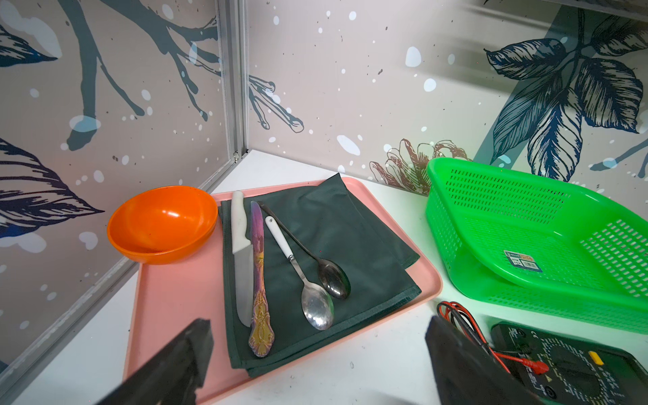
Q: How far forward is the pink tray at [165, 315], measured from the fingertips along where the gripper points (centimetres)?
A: The pink tray at [165, 315] is 10.2 centimetres ahead.
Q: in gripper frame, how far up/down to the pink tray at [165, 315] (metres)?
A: Shift 0.128 metres down.
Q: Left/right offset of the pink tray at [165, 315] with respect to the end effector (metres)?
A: Roughly 0.167 metres to the left.
